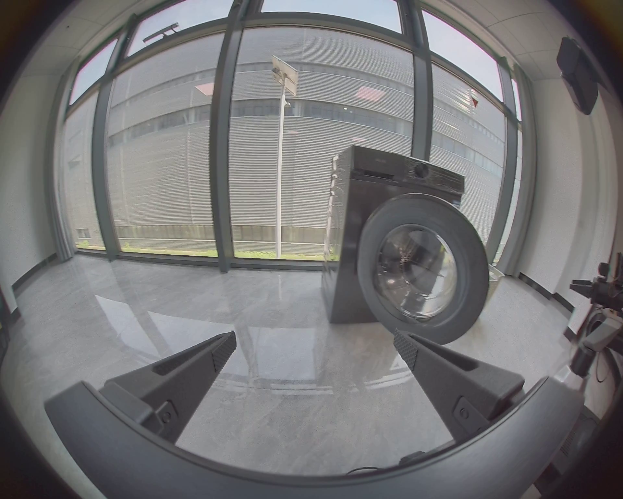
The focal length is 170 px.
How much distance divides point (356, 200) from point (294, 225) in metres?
0.739

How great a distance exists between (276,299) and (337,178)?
2.493 ft

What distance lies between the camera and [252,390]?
0.488m

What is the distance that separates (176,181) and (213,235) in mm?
534

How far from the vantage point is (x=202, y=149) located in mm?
971

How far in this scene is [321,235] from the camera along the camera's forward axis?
130.8cm

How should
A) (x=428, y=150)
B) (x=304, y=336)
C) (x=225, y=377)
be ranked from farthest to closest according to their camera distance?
(x=428, y=150) → (x=304, y=336) → (x=225, y=377)

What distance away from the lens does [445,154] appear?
102.9cm

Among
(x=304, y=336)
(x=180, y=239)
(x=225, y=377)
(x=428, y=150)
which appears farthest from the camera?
(x=180, y=239)

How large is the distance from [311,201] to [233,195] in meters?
0.579

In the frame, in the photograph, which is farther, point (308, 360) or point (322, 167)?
point (322, 167)

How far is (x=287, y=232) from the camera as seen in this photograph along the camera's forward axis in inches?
50.58

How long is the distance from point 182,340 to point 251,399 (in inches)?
17.62

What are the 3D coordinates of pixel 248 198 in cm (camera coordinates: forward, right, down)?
(116.5, -45.8, -37.2)

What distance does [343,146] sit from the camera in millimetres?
1067

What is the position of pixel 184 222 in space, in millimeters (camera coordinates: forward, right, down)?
(1182, -1046, -218)

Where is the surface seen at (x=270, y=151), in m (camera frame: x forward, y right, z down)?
(1.054, -0.280, -0.674)

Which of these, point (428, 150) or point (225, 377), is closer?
point (225, 377)

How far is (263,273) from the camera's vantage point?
1.263 metres

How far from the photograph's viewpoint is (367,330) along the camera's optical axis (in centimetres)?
80.5

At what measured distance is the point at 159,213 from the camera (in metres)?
1.126

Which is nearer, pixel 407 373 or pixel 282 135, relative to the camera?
pixel 407 373

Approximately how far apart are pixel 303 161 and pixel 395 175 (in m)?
0.738
